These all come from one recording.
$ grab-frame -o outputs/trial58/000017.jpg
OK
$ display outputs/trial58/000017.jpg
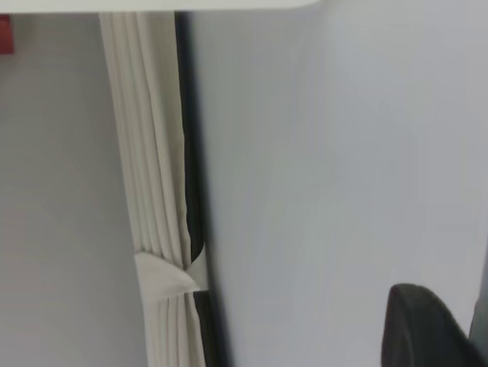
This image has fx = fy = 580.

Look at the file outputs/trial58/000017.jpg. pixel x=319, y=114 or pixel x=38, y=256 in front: pixel x=319, y=114
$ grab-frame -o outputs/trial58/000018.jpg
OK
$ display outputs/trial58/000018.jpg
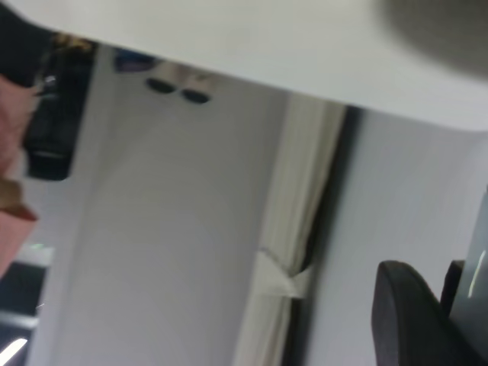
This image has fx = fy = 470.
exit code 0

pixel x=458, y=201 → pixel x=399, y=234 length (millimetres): 158
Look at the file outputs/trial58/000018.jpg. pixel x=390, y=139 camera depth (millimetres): 900
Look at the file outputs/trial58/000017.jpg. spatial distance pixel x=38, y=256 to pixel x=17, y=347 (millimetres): 195
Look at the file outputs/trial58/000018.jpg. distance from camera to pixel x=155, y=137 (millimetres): 1326
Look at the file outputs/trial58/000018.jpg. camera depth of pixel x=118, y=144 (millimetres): 1317
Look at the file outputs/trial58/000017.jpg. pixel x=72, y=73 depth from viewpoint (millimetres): 1311
